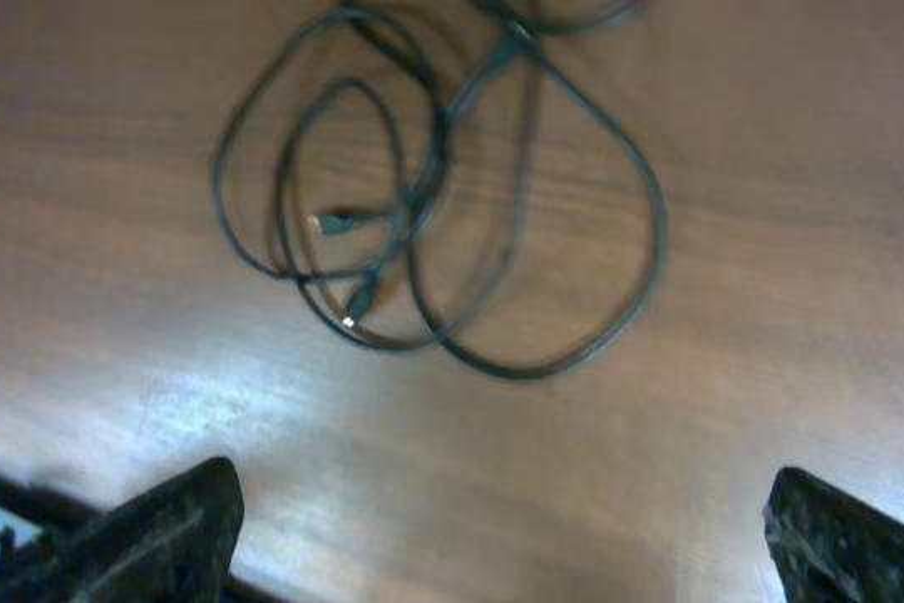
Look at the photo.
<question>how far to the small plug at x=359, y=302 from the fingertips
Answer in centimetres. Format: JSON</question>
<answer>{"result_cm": 29.8}</answer>
